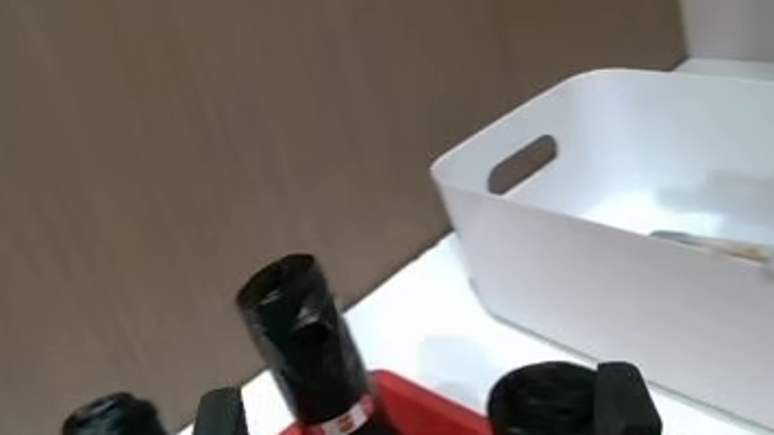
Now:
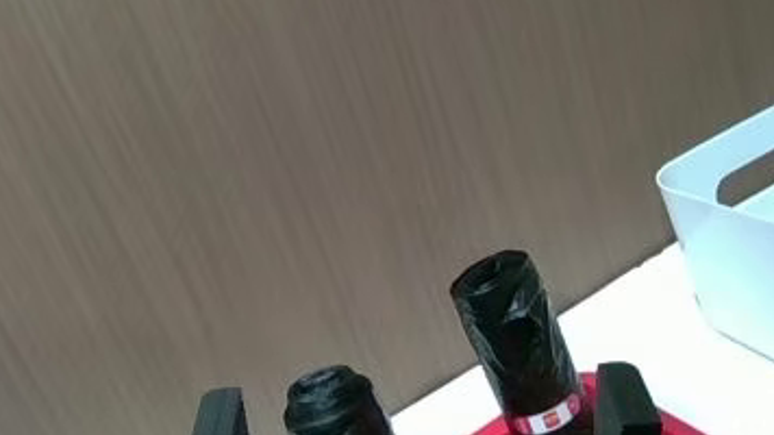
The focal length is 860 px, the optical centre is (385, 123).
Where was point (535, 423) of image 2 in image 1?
[330, 429]
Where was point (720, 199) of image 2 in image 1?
[491, 188]
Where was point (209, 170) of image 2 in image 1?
out of view
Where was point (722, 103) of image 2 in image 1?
[488, 97]
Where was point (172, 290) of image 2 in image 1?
out of view
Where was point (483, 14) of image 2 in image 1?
[256, 13]
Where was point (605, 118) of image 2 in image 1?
[380, 116]
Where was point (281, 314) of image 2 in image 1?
[49, 341]
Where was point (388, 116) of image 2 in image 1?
[159, 122]
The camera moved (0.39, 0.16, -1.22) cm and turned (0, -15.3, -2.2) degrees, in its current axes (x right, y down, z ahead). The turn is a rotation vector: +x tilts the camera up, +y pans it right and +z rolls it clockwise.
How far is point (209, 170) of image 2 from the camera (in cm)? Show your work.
Same point in image 1: out of view, so can't triangulate
Depth ~ 53.2 cm
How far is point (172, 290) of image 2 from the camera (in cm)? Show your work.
Same point in image 1: out of view, so can't triangulate
Depth ~ 53.1 cm
